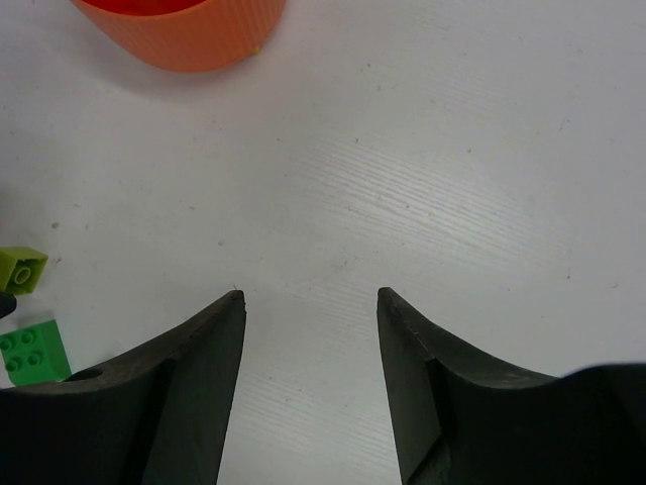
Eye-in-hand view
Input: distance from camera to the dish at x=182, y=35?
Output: approx. 23.1 centimetres
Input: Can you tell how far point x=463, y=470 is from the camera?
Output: approx. 6.4 centimetres
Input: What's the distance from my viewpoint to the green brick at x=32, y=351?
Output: approx. 28.7 centimetres
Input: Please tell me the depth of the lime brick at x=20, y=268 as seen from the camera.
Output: approx. 28.1 centimetres
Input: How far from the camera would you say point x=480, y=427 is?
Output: approx. 5.3 centimetres
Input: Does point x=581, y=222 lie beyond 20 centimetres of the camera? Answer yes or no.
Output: yes
